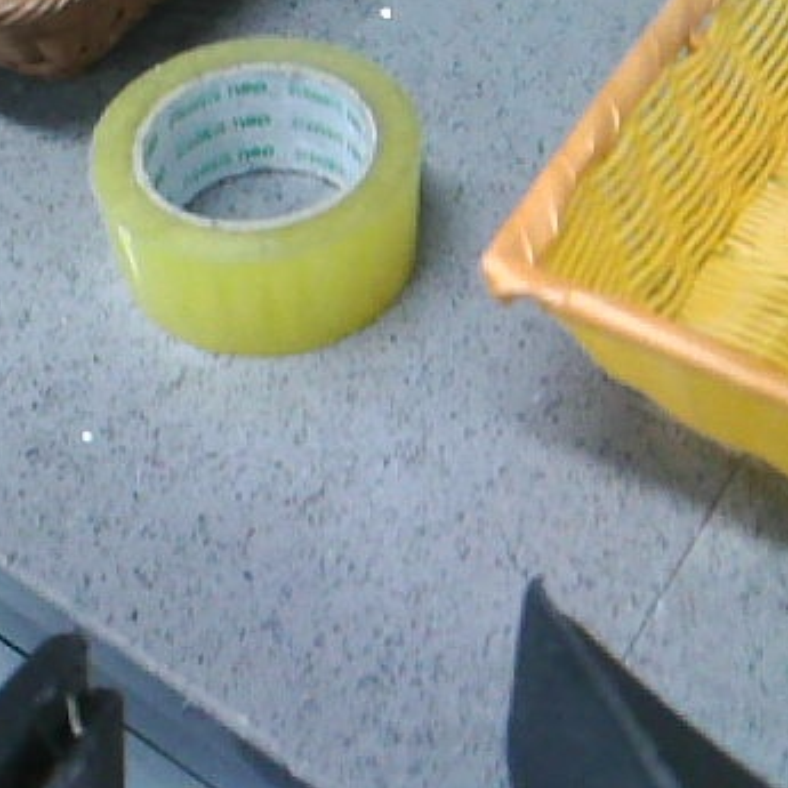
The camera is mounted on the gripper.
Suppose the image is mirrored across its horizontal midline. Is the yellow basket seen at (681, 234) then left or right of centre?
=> Right.
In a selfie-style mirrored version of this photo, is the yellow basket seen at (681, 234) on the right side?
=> No.
